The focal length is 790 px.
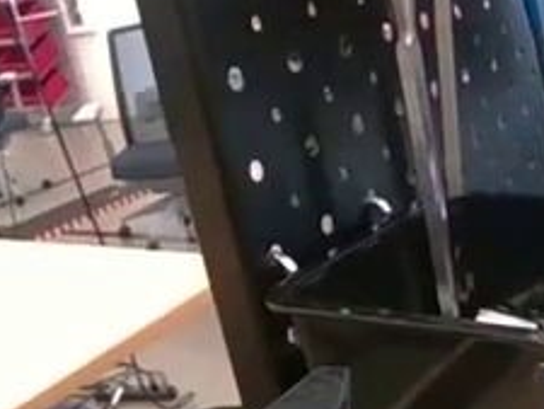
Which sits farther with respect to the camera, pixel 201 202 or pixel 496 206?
pixel 496 206

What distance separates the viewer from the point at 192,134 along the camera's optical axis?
0.216 m

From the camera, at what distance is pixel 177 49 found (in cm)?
20.8

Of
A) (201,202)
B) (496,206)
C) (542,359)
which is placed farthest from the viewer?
(496,206)

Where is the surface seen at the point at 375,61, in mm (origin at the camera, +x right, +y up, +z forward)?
(35, 47, 264)

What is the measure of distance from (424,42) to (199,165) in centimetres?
9.6

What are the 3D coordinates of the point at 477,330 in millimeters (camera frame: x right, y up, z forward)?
(46, -28, 171)

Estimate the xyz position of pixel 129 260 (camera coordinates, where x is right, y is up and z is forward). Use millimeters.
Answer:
(-228, -93, 1327)

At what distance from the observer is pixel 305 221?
0.788 feet

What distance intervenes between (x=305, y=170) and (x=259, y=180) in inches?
0.76

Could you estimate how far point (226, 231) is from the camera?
222 millimetres

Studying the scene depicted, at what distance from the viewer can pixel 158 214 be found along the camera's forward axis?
12.250ft

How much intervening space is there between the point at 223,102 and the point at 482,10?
6.07 inches

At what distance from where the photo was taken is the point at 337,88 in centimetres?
25.0

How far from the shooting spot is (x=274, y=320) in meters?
0.227

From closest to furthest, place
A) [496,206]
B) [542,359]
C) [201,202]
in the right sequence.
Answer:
[542,359] → [201,202] → [496,206]

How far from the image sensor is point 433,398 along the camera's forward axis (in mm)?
185

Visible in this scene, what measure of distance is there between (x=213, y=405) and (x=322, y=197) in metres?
2.397

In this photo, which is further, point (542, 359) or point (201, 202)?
point (201, 202)

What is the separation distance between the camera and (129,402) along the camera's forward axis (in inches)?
105.71

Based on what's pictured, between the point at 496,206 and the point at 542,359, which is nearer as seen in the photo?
the point at 542,359

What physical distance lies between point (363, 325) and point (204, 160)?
0.209 ft
